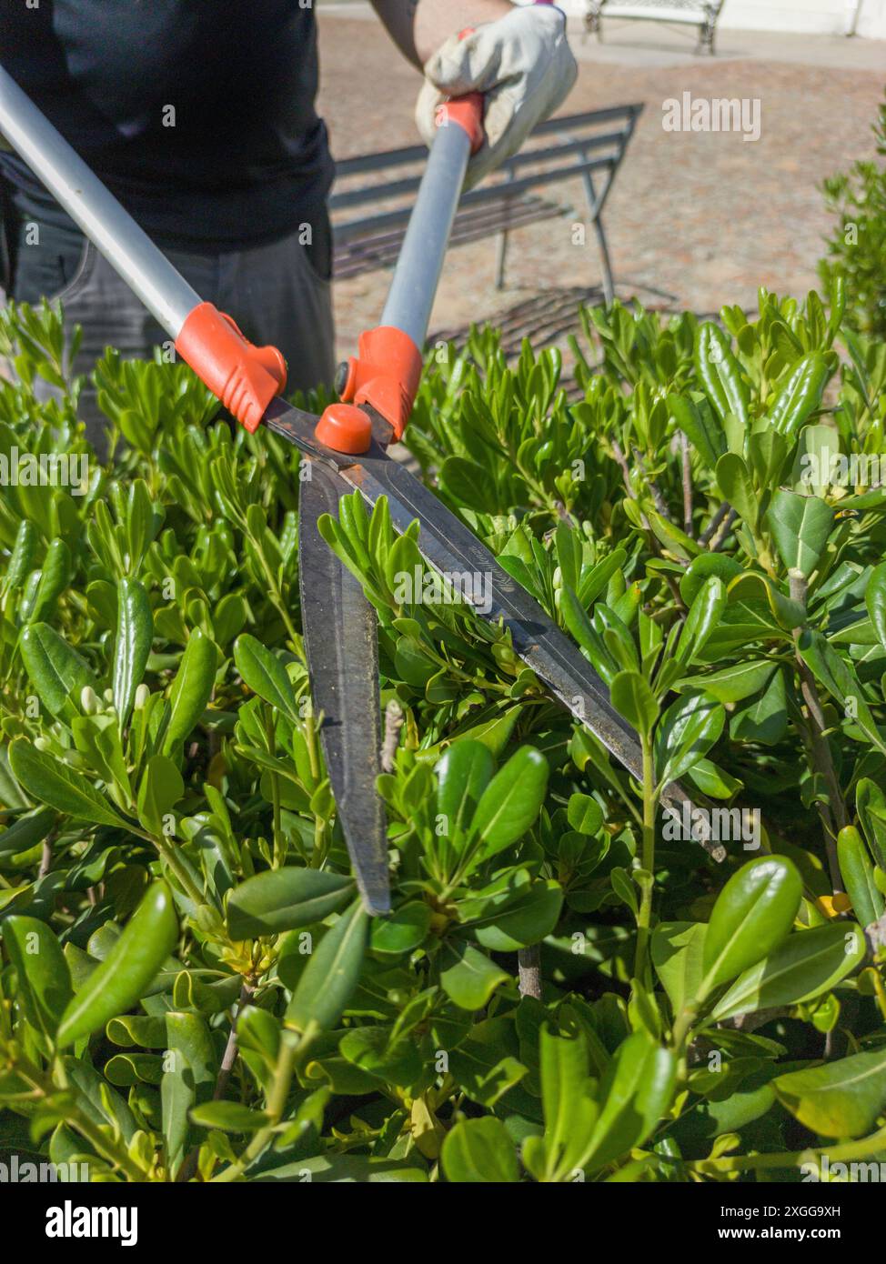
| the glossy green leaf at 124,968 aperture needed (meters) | 0.02 |
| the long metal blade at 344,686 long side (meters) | 0.22 |
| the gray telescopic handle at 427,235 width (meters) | 0.03 |
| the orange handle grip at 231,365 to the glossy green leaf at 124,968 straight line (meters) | 0.43 |
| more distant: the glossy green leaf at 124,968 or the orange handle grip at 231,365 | orange handle grip |
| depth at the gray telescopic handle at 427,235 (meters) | 0.99 |
